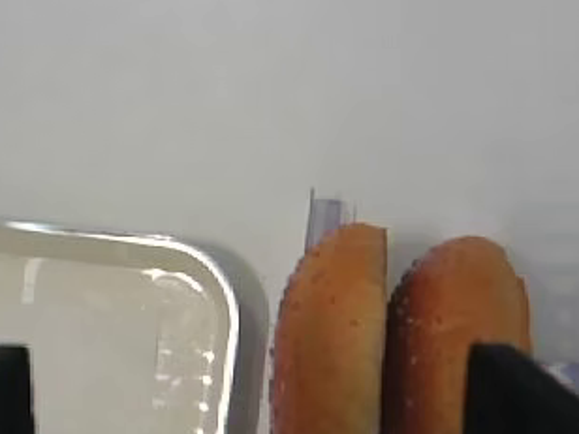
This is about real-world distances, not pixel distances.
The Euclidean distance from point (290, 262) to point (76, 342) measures 8.6 centimeters.
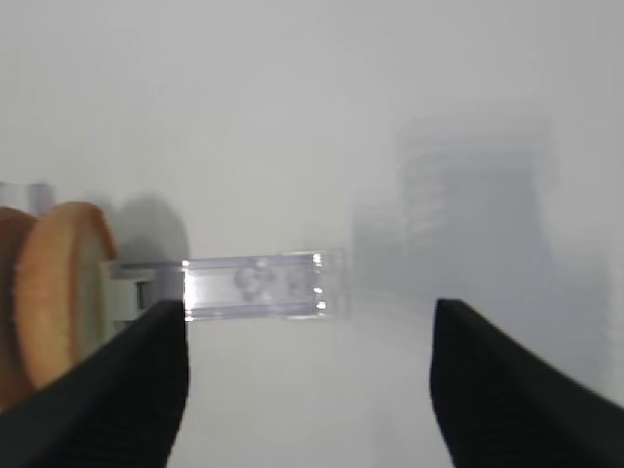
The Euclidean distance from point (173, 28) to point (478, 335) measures 27.5 centimeters.
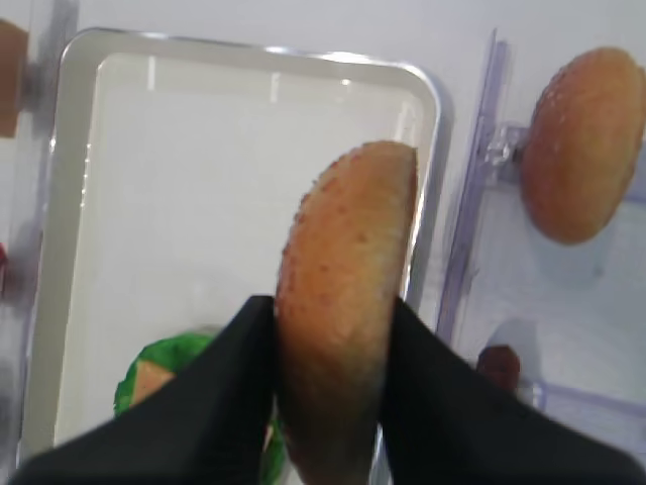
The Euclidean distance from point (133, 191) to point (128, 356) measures 12.0 centimeters.
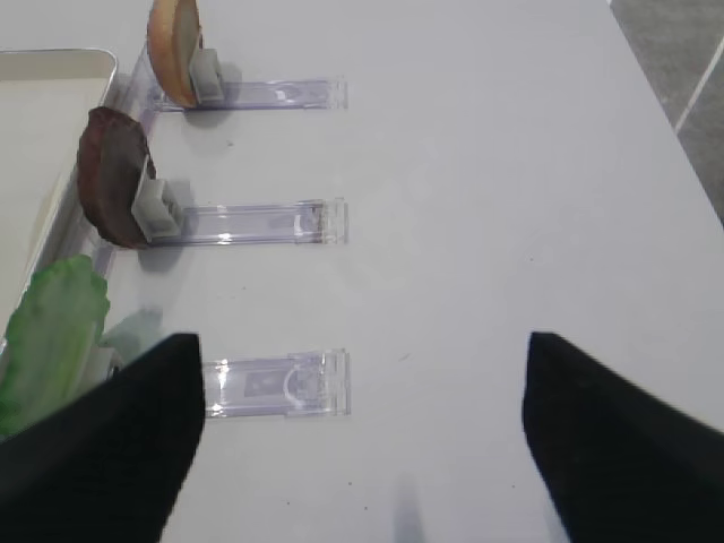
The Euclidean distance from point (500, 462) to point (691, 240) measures 21.6 centimeters.
